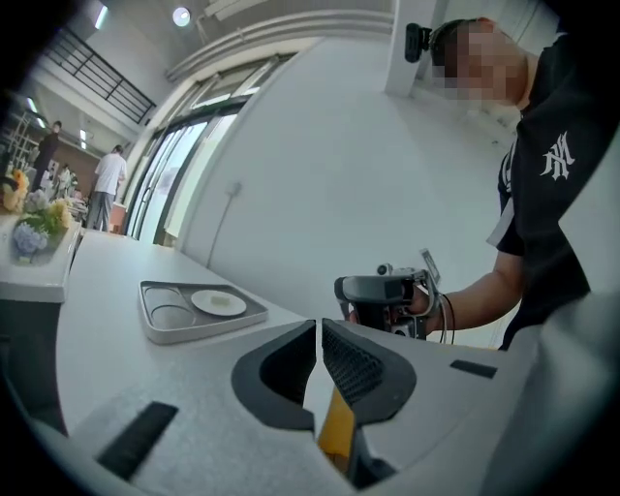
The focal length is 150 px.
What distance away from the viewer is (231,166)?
88.8cm

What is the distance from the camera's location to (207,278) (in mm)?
563

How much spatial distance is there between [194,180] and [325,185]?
169.2 centimetres

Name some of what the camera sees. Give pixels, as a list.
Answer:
- tray (155, 315)

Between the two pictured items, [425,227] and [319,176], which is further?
[319,176]

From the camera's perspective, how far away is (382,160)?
2.308ft

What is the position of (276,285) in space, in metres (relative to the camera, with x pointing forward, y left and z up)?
(0.704, 0.180, -0.189)

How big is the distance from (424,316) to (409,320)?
0.024 meters

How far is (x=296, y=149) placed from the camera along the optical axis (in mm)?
805

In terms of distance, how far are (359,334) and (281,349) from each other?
4.8 cm

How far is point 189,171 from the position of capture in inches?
56.62

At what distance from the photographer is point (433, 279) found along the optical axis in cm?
17.5

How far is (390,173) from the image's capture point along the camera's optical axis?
685 millimetres

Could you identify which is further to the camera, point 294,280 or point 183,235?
point 183,235

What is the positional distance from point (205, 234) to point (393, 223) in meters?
1.113

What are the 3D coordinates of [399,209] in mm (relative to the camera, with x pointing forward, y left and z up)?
(653, -431, 188)

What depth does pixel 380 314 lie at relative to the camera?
16.7cm

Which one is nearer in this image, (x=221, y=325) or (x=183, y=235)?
(x=221, y=325)
